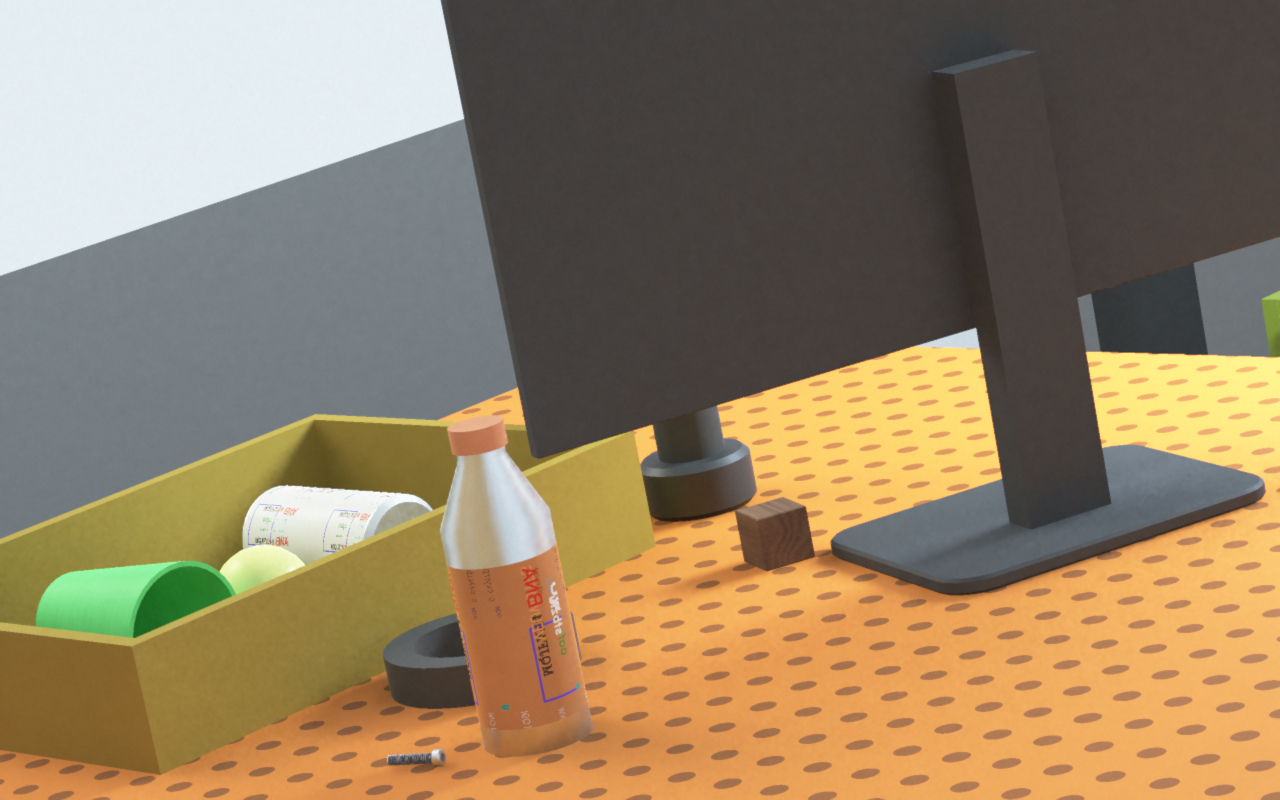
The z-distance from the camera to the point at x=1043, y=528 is 231 centimetres.
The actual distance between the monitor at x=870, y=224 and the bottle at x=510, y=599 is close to 34 centimetres.
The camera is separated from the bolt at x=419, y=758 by 212 centimetres.
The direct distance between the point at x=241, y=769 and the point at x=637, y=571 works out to 34 centimetres.
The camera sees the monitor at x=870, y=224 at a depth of 227 centimetres.
